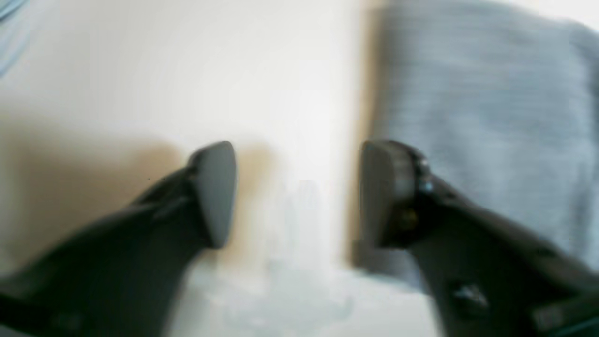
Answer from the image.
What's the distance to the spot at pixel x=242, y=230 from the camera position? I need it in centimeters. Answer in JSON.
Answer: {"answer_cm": 17.2}
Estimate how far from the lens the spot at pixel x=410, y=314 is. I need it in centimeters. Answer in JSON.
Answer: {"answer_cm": 16.8}
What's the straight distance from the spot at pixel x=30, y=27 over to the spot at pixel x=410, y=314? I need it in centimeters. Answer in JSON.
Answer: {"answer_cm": 33.0}
